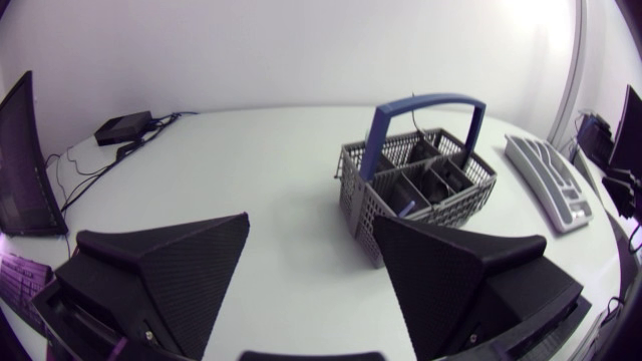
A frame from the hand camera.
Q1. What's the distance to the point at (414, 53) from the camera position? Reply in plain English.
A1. About 24.7 inches from the camera.

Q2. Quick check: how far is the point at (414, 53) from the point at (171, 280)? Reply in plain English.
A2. Around 31.3 inches, point to point.

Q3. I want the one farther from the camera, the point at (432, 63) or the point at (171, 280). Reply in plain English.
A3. The point at (432, 63), I'd say.

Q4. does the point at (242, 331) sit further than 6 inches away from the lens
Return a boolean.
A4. true

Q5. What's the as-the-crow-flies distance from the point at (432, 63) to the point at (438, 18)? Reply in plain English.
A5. Just about 6.5 inches.

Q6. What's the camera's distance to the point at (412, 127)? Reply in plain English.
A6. Estimated at 24.4 inches.

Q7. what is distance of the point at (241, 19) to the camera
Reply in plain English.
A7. Close to 21.4 inches.

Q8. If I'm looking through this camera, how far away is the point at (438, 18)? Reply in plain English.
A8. Around 21.4 inches.

